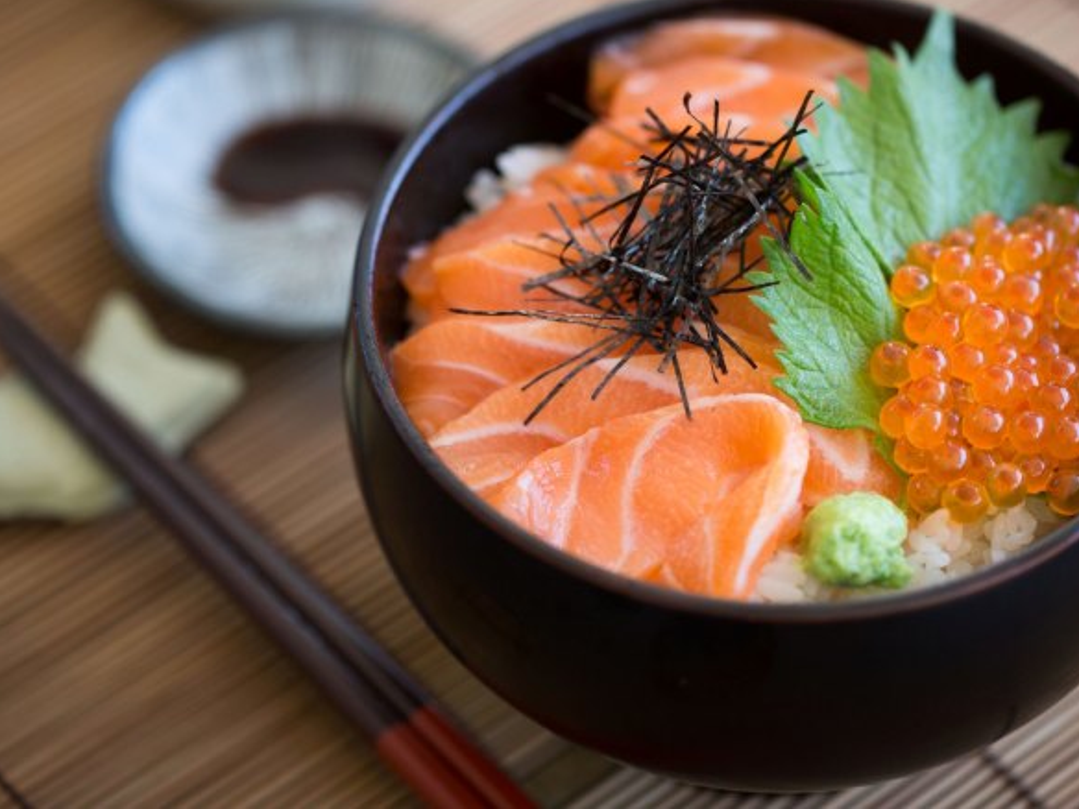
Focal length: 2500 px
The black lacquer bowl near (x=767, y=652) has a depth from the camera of 14 inches.
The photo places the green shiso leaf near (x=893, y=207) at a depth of 16 inches.
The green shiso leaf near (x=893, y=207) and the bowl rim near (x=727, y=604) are 3 inches apart.
